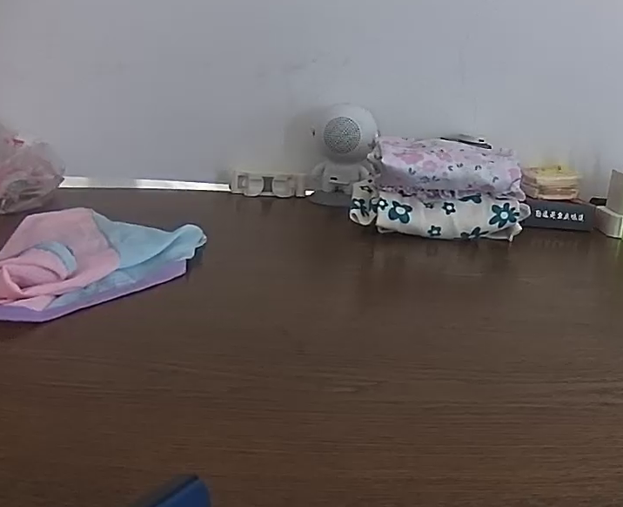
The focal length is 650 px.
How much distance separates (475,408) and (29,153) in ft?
2.20

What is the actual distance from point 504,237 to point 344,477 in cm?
48.4

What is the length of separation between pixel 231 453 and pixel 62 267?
0.770 feet

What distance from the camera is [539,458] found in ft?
0.92

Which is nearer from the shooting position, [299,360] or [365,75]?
[299,360]

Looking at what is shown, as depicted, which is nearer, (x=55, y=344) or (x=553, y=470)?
(x=553, y=470)

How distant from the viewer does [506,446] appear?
292 millimetres

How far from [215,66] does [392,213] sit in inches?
14.65

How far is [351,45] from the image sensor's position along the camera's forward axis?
85.4 centimetres

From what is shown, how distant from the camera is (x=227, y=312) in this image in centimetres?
45.1

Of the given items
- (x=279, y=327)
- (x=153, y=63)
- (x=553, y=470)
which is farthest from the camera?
(x=153, y=63)

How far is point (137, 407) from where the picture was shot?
12.46 inches

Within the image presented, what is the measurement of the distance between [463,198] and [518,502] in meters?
0.46

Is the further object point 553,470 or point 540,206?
point 540,206

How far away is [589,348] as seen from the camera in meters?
0.41

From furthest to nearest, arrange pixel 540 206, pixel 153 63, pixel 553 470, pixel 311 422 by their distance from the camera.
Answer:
pixel 153 63
pixel 540 206
pixel 311 422
pixel 553 470

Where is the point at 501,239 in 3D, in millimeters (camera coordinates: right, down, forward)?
(211, -18, 703)

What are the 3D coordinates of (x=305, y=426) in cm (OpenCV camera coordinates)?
(-0.4, 8.3, 30.6)

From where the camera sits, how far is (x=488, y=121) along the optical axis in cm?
87.0

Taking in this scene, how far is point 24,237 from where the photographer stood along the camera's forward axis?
505 millimetres

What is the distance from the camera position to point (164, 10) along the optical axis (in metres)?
0.85

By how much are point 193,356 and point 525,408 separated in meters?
0.19

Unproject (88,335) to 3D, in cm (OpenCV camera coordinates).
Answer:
(-14.6, 4.9, 39.9)
